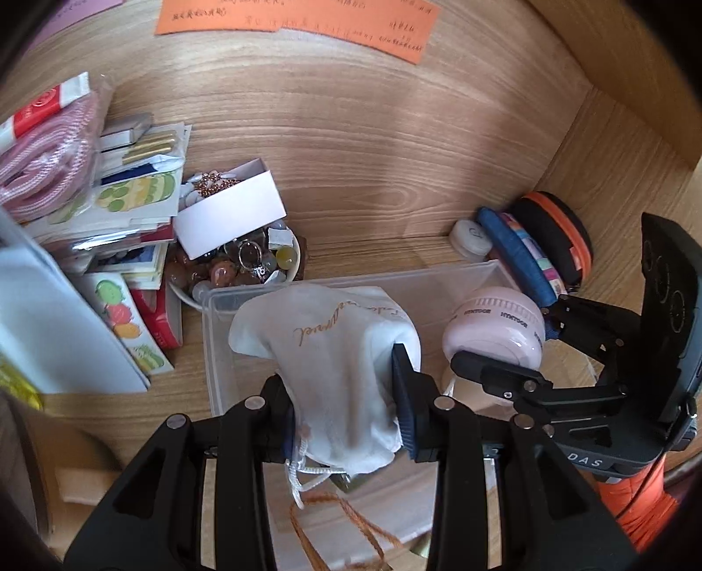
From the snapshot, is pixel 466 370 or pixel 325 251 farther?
pixel 325 251

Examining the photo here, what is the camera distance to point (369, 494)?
152 mm

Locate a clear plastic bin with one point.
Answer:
(351, 286)

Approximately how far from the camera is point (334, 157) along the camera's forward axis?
0.226 metres

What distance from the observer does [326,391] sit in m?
0.091

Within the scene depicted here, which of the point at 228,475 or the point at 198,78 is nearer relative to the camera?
the point at 228,475

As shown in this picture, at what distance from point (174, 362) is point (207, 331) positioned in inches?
3.36

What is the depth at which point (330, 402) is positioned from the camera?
9.0cm

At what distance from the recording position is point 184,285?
16.2 centimetres

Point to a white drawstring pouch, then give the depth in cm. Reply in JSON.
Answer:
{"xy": [338, 351], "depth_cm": 10.1}

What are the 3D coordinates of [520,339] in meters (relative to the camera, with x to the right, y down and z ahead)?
(0.083, 0.027, 0.112)

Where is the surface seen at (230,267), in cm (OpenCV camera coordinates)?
(-8.1, -1.2, 17.0)

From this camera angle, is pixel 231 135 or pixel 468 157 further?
pixel 468 157

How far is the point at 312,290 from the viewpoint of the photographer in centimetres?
12.3

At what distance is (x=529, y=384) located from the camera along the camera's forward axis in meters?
0.106

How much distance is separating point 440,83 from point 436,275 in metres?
0.183

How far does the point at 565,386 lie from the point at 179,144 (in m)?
0.469

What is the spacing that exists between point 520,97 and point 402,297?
11.35 inches

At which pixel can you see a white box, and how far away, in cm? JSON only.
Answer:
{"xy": [227, 215], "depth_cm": 15.0}

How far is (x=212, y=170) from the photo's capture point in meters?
0.186
